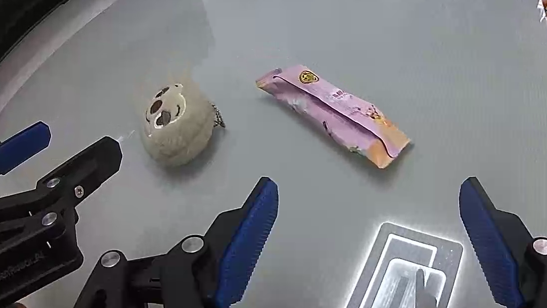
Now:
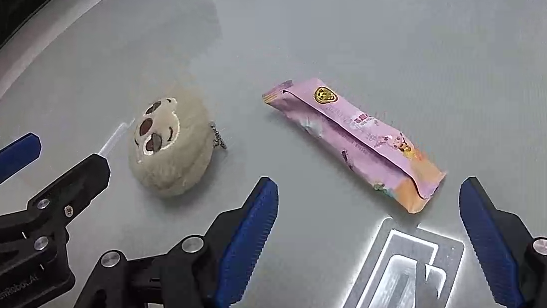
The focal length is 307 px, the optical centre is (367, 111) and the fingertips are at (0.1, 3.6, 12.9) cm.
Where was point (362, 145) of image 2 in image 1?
[339, 115]
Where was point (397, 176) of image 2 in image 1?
[368, 139]
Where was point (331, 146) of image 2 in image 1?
[314, 119]
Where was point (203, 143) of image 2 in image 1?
[206, 117]
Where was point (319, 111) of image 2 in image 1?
[303, 90]
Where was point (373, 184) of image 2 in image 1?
[348, 147]
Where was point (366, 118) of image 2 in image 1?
[343, 93]
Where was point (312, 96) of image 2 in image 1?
[297, 78]
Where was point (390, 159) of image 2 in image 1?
[362, 124]
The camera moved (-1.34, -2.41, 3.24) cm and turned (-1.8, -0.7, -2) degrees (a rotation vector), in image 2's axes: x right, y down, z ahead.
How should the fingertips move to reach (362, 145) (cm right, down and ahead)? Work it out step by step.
In image 1: (339, 115)
Lens distortion: small
Without the rotation = (339, 115) rotated by (1.8, 0.7, 2) degrees = (343, 104)
Shift in y = 104 - 145 = -41 px
Pixels from centre = 104 - 111 = -7 px
Depth = (focal length * move down - pixels from centre * move ahead) / shift = (307 * (-2.41) - (-7) * 3.24) / (-41) = (-739.87 - (-22.68)) / (-41) = -717.19 / (-41) = 17.5 cm
Right of the camera = (x - centre x) * depth / focal length = (362 - 367) * 17.5 / 307 = -0.3 cm
Down from the camera = (y - centre y) * depth / focal length = (145 - 111) * 17.5 / 307 = 1.9 cm
From the fingertips = (right, down, depth) - fingertips = (-0.3, 1.9, 17.5) - (0.1, 3.6, 12.9) = (-0.4, -1.7, 4.6) cm
Between the fingers? no
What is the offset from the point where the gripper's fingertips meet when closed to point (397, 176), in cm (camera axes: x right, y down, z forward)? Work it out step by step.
In image 1: (368, 139)
Lens distortion: small
Without the rotation = (368, 139) rotated by (1.8, 0.7, 2) degrees = (371, 129)
Shift in y = 129 - 176 = -47 px
Pixels from centre = 129 - 111 = 18 px
Depth = (focal length * move down - pixels from centre * move ahead) / shift = (307 * (-2.41) - 18 * 3.24) / (-47) = (-739.87 - 58.32) / (-47) = -798.19 / (-47) = 17.0 cm
Right of the camera = (x - centre x) * depth / focal length = (397 - 367) * 17.0 / 307 = 1.7 cm
Down from the camera = (y - centre y) * depth / focal length = (176 - 111) * 17.0 / 307 = 3.6 cm
From the fingertips = (right, down, depth) - fingertips = (1.7, 3.6, 17.0) - (0.1, 3.6, 12.9) = (1.6, 0.0, 4.1) cm
Between the fingers? no
